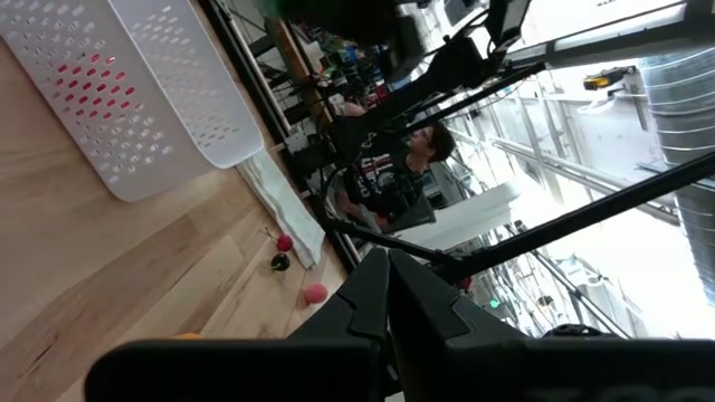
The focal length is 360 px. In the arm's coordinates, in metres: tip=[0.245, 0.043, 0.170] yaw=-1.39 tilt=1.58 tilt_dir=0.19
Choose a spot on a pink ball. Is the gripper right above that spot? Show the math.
Pink ball: at (316, 290)
Going straight down, the gripper lands: below the picture
Error right in the picture ≈ 0.180 m
Error up in the picture ≈ 0.361 m
Picture right, in the arm's axes = (cos(yaw), sin(yaw)) = (cos(-1.39), sin(-1.39)) = (0.180, -0.984)
Picture up, in the arm's axes = (-sin(yaw), cos(yaw)) = (0.984, 0.180)
Move = error right * picture right + error up * picture up = 0.180 * (0.180, -0.984) + 0.361 * (0.984, 0.180) = (0.388, -0.112) m
Target = tip + move = (0.245, 0.043) + (0.388, -0.112) = (0.633, -0.069) m
Length of the move = sqrt(0.388^2 + (-0.112)^2) = 0.404 m
Lined up (within 0.02 m)? 0.404 >= 0.02, so no
